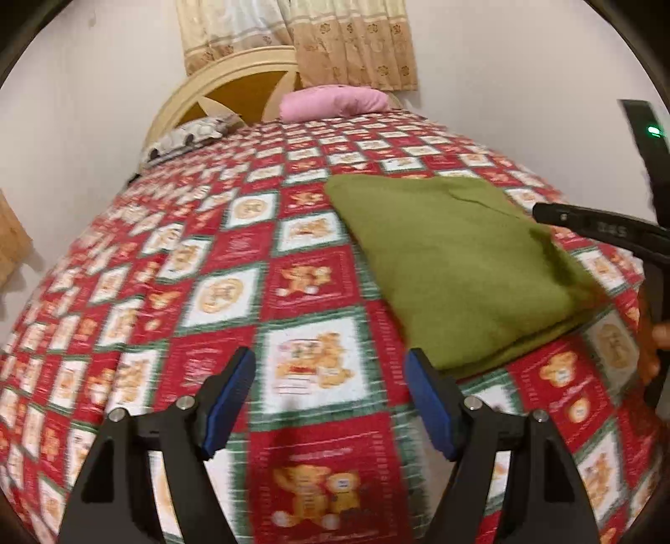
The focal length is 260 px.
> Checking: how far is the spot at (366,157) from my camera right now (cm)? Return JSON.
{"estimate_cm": 51.8}
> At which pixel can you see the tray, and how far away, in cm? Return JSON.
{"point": null, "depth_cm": null}
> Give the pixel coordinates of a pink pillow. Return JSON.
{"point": [333, 101]}
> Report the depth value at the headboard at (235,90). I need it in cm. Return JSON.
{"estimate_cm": 119.7}
